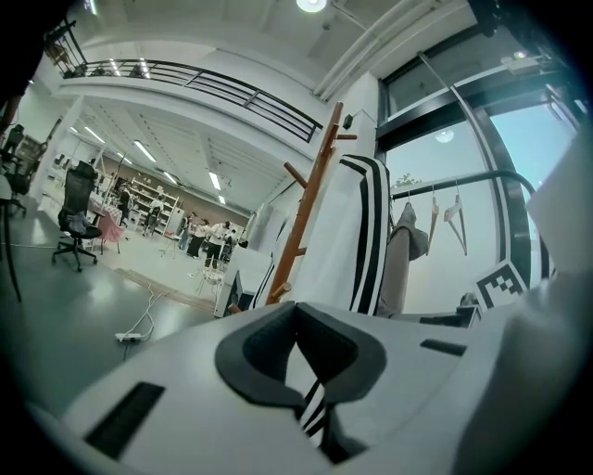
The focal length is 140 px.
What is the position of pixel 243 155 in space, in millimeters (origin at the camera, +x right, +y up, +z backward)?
(-1093, 1684, -2589)

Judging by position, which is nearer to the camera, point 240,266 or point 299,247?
point 299,247

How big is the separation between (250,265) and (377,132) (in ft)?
7.306

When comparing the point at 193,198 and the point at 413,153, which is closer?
the point at 413,153

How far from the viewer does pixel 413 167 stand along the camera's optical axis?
937 millimetres

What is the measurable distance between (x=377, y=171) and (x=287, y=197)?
2561 millimetres

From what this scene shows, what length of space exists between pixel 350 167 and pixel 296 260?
0.239 metres

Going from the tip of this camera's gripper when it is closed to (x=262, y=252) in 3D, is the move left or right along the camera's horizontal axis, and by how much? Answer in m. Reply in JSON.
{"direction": "left", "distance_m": 0.474}

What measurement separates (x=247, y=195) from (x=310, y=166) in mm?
2967

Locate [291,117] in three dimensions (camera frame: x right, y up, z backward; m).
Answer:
(-0.083, 2.302, -2.237)

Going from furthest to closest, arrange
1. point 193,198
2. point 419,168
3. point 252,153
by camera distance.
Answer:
point 193,198
point 252,153
point 419,168

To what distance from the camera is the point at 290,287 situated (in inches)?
10.10

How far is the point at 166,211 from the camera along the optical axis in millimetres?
4501

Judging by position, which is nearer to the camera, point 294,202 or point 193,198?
point 294,202

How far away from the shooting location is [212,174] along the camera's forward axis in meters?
3.071

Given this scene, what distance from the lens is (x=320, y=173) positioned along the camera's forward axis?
365 millimetres

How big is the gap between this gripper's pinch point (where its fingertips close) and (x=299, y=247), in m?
0.240

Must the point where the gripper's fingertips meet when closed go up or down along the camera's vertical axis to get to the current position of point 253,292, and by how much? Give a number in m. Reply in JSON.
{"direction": "down", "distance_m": 0.380}

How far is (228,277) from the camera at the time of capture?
162.0 cm

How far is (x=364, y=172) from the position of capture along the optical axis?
0.688 feet

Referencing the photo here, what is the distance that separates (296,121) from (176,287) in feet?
12.978

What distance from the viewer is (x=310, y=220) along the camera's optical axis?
0.355 m

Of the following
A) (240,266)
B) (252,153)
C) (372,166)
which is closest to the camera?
(372,166)

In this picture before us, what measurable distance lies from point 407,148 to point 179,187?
6816 millimetres

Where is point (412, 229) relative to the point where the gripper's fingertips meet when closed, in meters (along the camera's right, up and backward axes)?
(0.307, 0.071, -0.203)

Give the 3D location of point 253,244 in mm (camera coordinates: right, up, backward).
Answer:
(-586, -117, -1894)

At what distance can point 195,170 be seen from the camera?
3.609m
